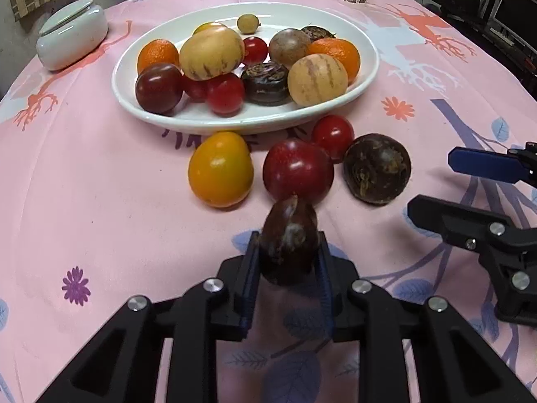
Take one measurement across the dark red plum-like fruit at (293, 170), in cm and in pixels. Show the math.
True size ≈ 3.9 cm
Edge pixels: (263, 167), (333, 174)
Apparent size = √((333 - 263)² + (174 - 167)²) = 70 px
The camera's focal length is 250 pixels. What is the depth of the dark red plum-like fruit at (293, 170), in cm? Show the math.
Distance = focal length × true size / apparent size = 250 × 3.9 / 70 = 13.9 cm
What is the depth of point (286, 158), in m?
0.131
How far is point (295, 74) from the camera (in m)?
0.157
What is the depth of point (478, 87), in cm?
25.1
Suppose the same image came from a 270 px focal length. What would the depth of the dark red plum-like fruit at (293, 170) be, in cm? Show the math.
Distance = focal length × true size / apparent size = 270 × 3.9 / 70 = 15.0 cm
